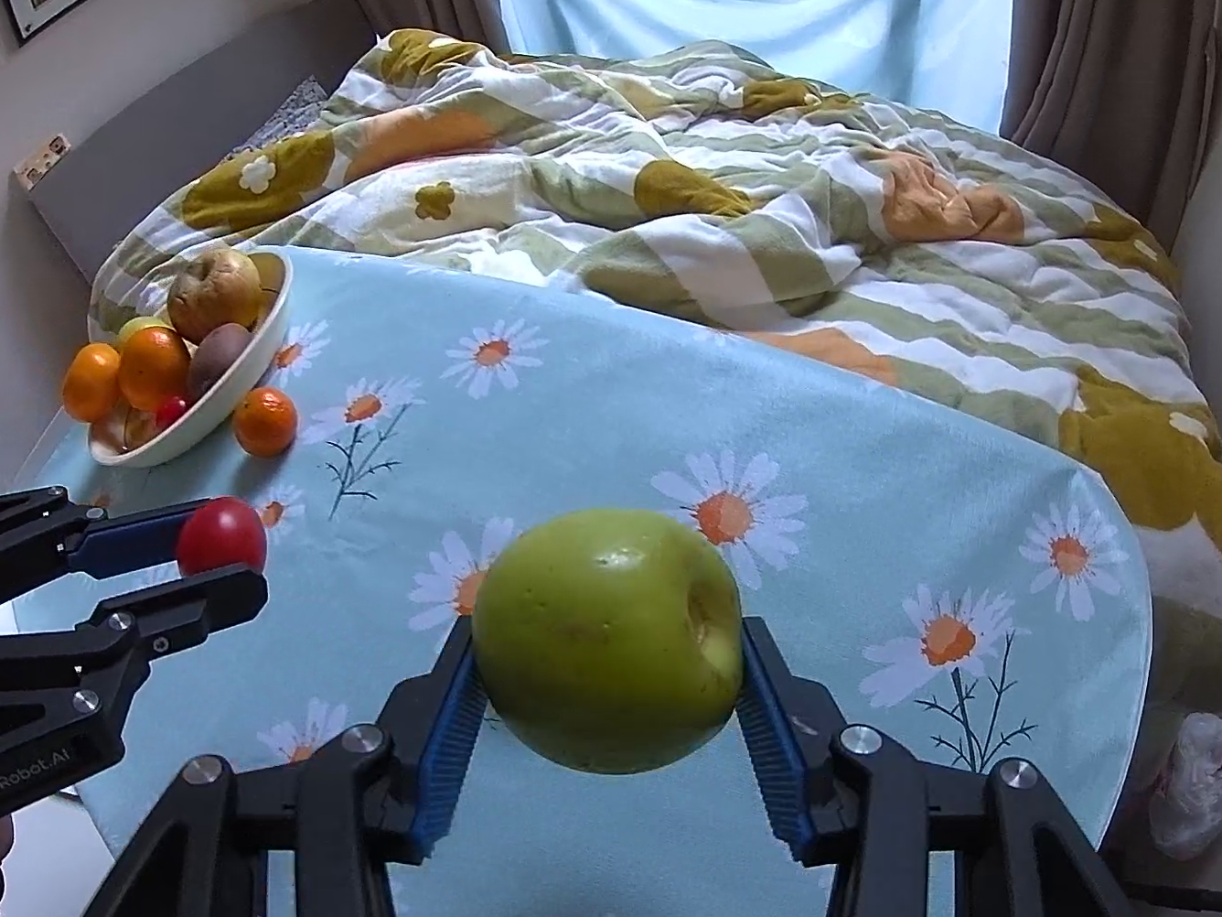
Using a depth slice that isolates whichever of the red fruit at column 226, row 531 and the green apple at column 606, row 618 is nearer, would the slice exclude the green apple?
No
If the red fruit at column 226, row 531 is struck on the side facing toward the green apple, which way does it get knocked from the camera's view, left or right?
Left
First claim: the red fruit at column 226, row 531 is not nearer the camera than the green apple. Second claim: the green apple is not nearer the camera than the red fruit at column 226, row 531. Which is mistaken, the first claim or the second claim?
The second claim
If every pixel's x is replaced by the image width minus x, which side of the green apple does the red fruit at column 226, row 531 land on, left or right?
Right
